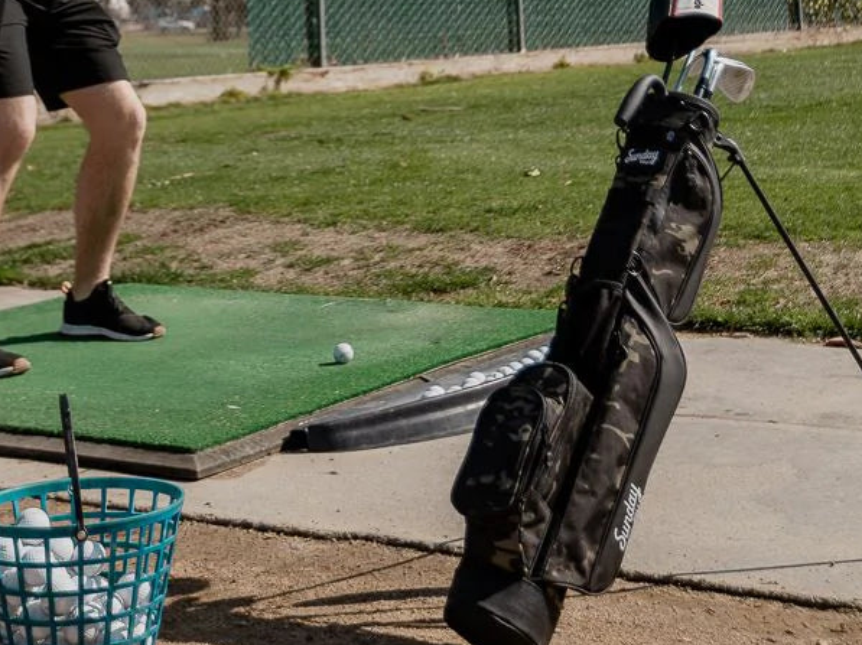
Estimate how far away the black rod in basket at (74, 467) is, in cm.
306.2
